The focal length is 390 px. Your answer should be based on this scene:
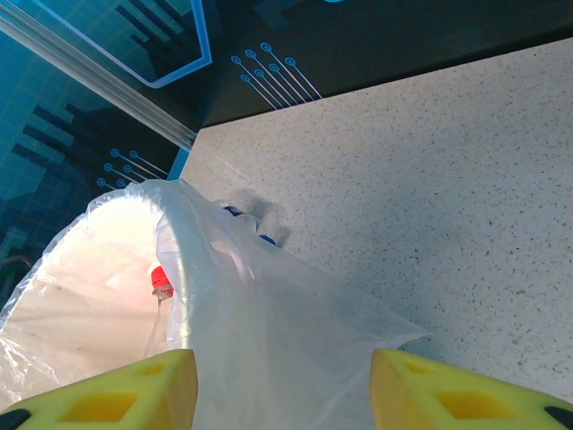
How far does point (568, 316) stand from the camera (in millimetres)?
313

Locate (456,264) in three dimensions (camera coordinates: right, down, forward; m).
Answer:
(0.171, 0.050, 0.390)

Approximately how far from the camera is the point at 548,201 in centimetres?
36.1

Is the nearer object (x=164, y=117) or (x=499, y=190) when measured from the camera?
(x=499, y=190)

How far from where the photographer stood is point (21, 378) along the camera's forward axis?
0.946ft

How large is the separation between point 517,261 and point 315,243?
0.792 ft

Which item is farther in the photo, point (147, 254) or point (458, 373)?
point (147, 254)

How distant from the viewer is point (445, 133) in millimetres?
466

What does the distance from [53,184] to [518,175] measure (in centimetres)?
79.4

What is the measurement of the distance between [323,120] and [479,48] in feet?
0.78

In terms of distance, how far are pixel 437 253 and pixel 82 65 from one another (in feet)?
2.52

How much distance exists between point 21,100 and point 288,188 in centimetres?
55.2

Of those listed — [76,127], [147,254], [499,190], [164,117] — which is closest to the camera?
[147,254]

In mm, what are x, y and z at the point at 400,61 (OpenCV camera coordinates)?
(155, -208, 532)

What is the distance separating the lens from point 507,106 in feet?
1.41

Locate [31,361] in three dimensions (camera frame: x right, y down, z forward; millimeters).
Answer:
(-200, 114, 292)

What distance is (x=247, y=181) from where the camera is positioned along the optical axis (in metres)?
0.69

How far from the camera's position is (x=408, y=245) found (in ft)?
1.42

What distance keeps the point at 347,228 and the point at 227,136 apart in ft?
1.36

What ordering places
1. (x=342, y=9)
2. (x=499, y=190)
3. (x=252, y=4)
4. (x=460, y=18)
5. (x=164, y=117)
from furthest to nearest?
(x=164, y=117) > (x=252, y=4) > (x=342, y=9) > (x=460, y=18) > (x=499, y=190)

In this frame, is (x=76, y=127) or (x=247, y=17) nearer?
(x=247, y=17)

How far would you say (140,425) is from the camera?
2.27 inches

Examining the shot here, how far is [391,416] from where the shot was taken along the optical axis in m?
0.08
